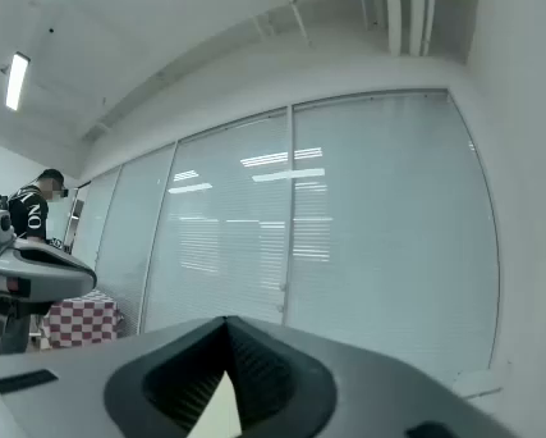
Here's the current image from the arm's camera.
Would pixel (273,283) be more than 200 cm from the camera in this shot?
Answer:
no
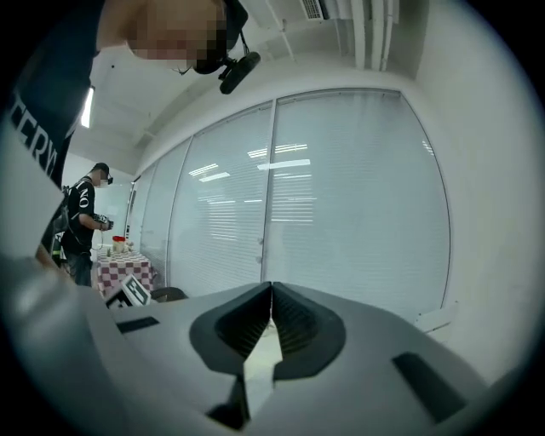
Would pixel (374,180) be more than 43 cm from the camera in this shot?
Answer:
yes
